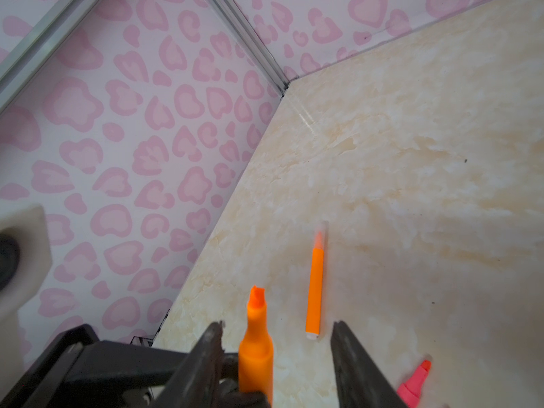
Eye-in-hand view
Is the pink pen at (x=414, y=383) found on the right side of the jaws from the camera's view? yes
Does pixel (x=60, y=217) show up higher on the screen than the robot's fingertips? Yes.
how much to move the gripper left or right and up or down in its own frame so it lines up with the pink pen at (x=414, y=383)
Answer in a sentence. To center the pink pen at (x=414, y=383) on the tool axis, the gripper moves 4.4 inches to the right and 4.4 inches down.
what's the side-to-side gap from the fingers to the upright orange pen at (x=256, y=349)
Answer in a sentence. Laterally, the upright orange pen at (x=256, y=349) lies away from the gripper tips by 0.3 inches to the left.
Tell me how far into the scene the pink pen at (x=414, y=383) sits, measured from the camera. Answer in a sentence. From the lens, the pink pen at (x=414, y=383) is about 7.1 inches away.
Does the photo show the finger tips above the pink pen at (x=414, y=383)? Yes.
